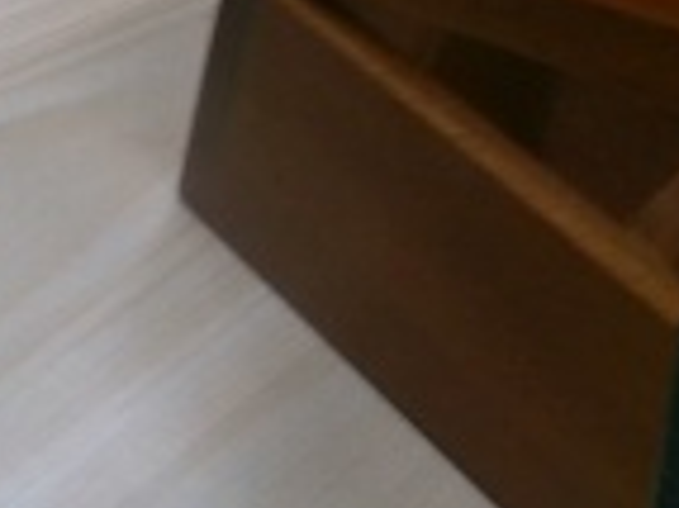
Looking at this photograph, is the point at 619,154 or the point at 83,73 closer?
the point at 619,154

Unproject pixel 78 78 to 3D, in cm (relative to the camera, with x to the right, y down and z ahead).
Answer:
(-5.1, -3.4, 19.6)

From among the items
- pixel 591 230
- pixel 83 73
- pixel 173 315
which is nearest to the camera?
pixel 591 230

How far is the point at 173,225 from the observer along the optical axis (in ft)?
0.59

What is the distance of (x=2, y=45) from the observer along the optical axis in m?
0.20

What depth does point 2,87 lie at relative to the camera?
0.19m

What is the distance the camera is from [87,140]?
188 millimetres

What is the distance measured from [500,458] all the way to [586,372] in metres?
0.03

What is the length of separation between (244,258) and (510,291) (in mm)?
54

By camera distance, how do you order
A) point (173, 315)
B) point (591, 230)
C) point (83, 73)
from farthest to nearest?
point (83, 73)
point (173, 315)
point (591, 230)

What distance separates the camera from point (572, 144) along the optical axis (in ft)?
0.47

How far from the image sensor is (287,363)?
0.17 metres

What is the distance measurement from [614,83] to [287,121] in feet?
0.16

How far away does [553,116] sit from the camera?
0.474 feet

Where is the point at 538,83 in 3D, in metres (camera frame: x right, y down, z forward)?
(0.026, -0.022, 0.144)

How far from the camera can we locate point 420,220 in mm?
147

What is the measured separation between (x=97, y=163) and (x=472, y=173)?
77 mm

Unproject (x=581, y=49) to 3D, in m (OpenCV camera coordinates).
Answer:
(0.028, -0.024, 0.130)

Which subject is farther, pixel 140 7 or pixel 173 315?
pixel 140 7

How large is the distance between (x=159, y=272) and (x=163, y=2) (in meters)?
0.07

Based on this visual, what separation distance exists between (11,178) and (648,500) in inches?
4.50

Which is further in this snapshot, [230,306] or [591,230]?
[230,306]

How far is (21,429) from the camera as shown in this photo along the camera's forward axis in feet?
0.49
